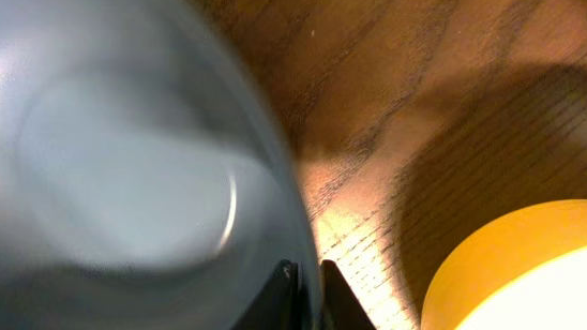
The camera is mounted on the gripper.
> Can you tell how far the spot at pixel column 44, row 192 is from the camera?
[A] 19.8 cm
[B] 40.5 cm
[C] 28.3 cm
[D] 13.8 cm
[D]
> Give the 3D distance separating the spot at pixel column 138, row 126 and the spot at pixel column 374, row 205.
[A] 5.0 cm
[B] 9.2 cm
[B]
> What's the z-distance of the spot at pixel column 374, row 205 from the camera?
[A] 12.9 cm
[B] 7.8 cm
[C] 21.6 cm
[A]
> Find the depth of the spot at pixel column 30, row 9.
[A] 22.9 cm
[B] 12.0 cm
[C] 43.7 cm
[B]
